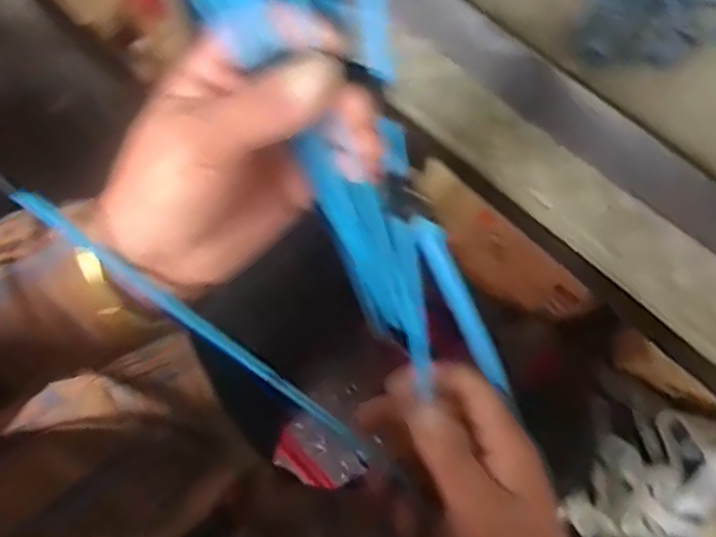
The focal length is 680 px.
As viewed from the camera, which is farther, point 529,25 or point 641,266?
point 529,25

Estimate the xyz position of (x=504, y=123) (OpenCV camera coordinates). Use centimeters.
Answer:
(9.5, -9.5, 44.0)

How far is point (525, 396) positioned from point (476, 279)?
194 millimetres

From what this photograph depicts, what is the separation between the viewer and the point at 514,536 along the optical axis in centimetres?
30.5

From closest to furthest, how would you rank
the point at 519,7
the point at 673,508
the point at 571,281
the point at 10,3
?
the point at 519,7, the point at 673,508, the point at 571,281, the point at 10,3

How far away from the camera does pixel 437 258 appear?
0.28 meters

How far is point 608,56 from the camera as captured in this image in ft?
1.48

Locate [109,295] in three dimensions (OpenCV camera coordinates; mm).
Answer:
(-105, 11, 286)

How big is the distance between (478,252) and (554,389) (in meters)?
0.24

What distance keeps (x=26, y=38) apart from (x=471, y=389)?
136.0cm

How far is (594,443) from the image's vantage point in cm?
96.6

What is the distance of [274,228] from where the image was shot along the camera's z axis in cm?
29.7

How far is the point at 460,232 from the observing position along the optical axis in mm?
1040

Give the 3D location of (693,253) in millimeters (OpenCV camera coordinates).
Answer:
(207, -9, 413)

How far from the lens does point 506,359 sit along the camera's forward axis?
3.439 feet

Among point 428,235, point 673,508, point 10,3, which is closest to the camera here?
point 428,235

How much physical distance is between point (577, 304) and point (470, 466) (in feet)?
2.42

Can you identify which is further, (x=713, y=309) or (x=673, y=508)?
(x=673, y=508)

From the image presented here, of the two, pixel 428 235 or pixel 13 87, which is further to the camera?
pixel 13 87

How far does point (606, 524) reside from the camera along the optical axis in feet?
2.98

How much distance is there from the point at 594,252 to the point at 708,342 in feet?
0.28

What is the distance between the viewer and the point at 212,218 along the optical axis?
26.7 cm

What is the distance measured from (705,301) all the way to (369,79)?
0.911 feet
